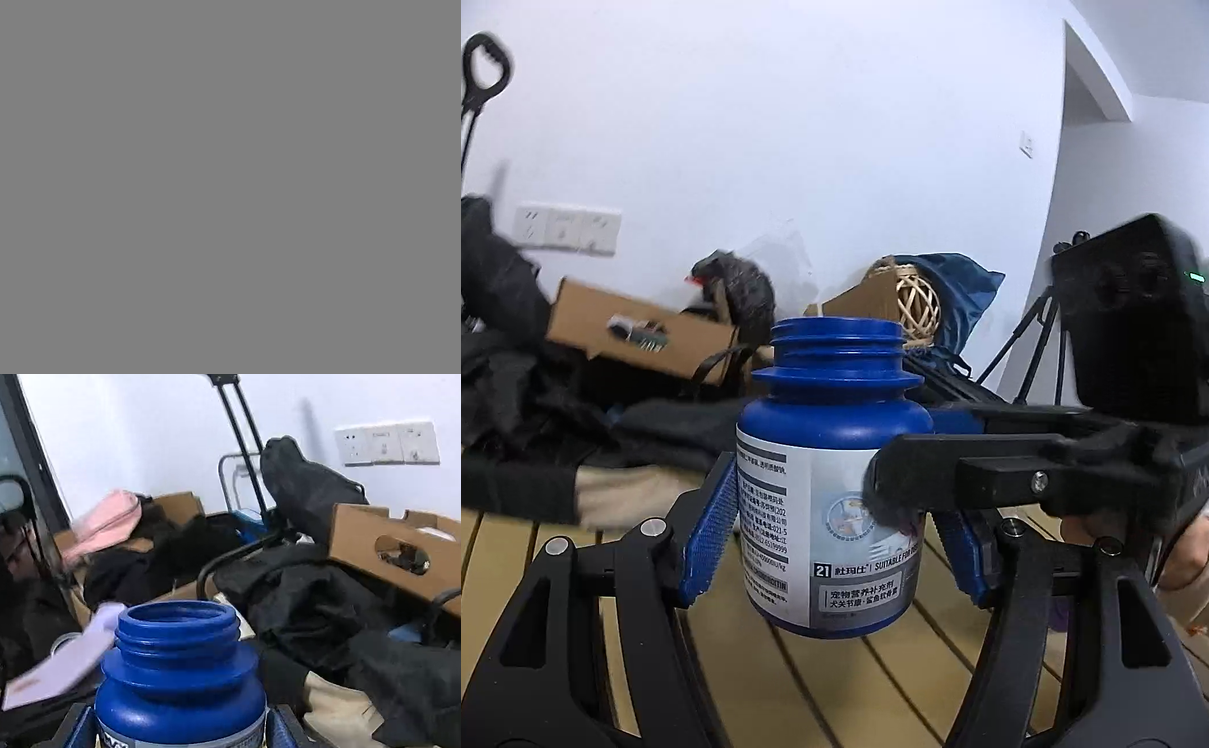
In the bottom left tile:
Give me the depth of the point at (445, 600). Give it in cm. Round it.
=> 25 cm
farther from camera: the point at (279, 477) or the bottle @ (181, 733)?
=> the point at (279, 477)
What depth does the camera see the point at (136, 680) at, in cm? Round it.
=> 9 cm
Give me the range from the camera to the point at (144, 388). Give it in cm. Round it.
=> 132 cm
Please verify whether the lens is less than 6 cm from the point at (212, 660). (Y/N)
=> N
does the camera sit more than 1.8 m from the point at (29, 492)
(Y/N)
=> N
